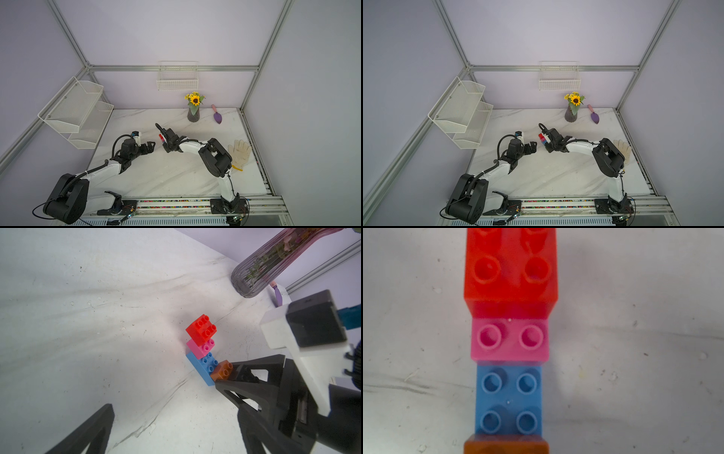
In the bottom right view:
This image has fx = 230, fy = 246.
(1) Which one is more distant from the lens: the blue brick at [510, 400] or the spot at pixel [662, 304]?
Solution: the spot at pixel [662, 304]
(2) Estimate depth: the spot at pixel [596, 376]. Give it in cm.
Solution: 13.5 cm
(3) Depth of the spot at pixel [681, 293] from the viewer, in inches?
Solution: 6.1 in
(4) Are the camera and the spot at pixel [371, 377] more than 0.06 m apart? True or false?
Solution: true
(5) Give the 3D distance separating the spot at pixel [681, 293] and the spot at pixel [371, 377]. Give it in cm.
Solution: 18.8 cm
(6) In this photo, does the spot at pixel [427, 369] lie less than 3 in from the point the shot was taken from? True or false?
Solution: false
